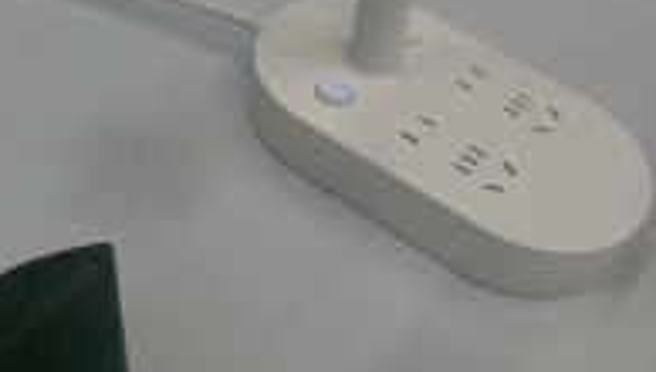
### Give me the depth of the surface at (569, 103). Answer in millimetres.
About 312 millimetres from the camera.

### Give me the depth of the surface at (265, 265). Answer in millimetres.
About 276 millimetres from the camera.

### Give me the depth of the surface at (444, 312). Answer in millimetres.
About 270 millimetres from the camera.

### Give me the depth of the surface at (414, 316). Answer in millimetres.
About 267 millimetres from the camera.

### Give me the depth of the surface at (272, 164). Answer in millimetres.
About 310 millimetres from the camera.

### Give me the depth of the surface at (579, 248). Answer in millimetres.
About 257 millimetres from the camera.

